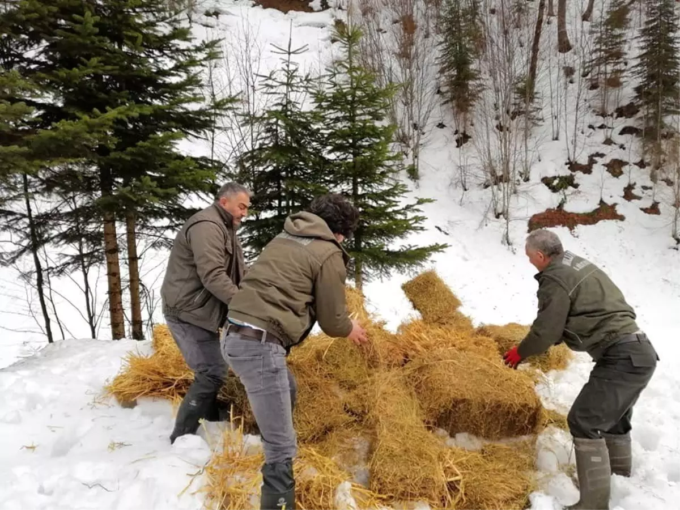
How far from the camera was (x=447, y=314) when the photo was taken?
16.4 ft

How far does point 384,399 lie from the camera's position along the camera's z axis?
3.18 metres

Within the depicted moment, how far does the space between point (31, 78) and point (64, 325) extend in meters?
7.37

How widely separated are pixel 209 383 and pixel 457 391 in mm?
1939

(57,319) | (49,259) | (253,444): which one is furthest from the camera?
(49,259)

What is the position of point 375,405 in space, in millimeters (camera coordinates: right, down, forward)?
(286, 1196, 3135)

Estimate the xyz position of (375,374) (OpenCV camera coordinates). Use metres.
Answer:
(0.32, 1.07, 3.54)

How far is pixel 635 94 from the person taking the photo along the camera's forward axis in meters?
17.1

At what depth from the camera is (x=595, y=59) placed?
17734mm

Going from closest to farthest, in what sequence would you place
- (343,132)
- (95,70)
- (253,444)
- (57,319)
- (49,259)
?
1. (253,444)
2. (95,70)
3. (343,132)
4. (57,319)
5. (49,259)

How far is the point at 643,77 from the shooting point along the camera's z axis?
16.4 m

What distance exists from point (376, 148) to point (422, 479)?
492 centimetres

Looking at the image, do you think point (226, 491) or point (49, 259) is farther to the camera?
point (49, 259)

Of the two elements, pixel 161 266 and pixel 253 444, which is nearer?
pixel 253 444

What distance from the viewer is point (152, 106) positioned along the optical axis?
5.07 m

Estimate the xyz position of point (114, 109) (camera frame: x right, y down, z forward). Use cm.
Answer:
(-283, -183, 494)

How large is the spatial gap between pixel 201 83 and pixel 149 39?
86cm

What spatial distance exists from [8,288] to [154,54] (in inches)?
360

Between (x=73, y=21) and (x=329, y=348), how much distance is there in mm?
5363

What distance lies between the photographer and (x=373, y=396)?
3238mm

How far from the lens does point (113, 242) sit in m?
6.05

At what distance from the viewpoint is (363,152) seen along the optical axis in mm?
6617

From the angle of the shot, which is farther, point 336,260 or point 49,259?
point 49,259
